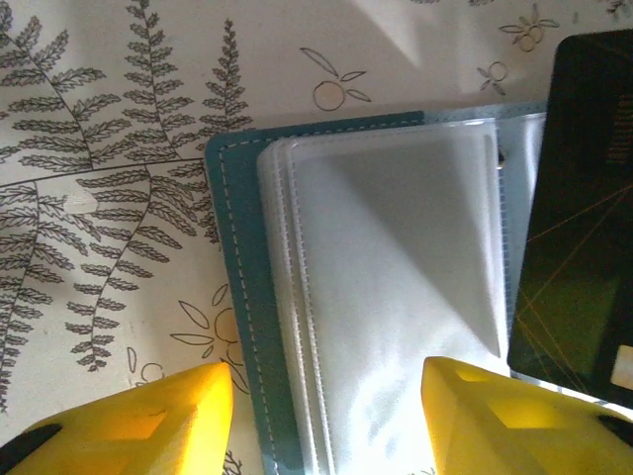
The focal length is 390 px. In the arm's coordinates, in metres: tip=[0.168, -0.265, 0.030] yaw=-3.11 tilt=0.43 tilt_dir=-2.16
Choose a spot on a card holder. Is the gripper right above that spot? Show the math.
Card holder: pixel (383, 220)
Going straight down, the gripper lands at: (323, 372)
Offset right in the picture ≈ 0.015 m
Offset up in the picture ≈ 0.039 m
Picture right, in the arm's axes = (cos(yaw), sin(yaw)) = (cos(-3.11), sin(-3.11)) = (-1.000, -0.032)
Picture up, in the arm's axes = (-sin(yaw), cos(yaw)) = (0.032, -1.000)
Move = offset right · picture right + offset up · picture up = 0.015 · (-1.000, -0.032) + 0.039 · (0.032, -1.000) = (-0.014, -0.039) m
Goal = tip + move = (0.168, -0.265) + (-0.014, -0.039) = (0.154, -0.304) m
Distance to move = √((-0.014)² + (-0.039)²) = 0.041 m
Lined up (within 0.02 m)? 0.041 ≥ 0.02, so no
